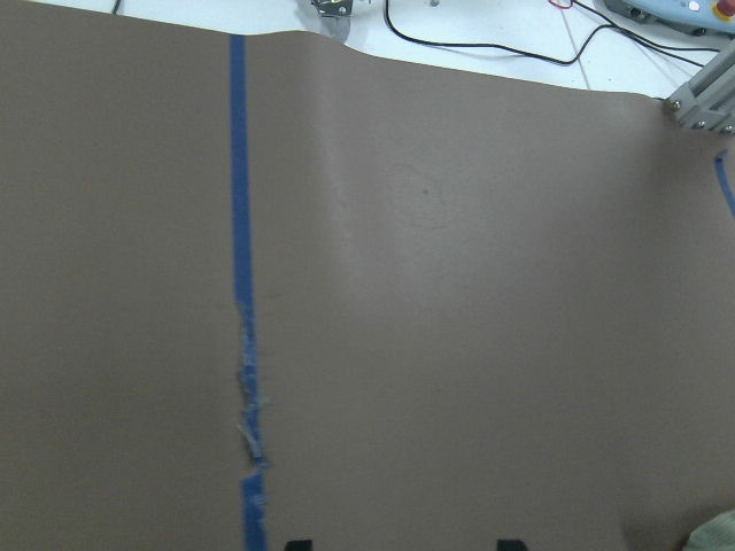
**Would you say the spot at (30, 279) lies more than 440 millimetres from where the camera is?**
no

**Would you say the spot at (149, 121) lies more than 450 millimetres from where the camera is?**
no

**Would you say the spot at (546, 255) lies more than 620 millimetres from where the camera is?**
no

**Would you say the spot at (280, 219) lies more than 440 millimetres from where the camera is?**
no

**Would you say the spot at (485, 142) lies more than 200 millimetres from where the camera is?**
yes

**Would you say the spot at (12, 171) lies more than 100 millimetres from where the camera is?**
yes

